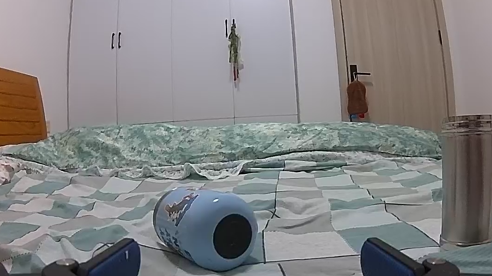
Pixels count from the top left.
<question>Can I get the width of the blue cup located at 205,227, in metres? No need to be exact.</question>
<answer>0.08</answer>
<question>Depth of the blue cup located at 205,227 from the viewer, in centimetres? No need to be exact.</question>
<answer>32</answer>
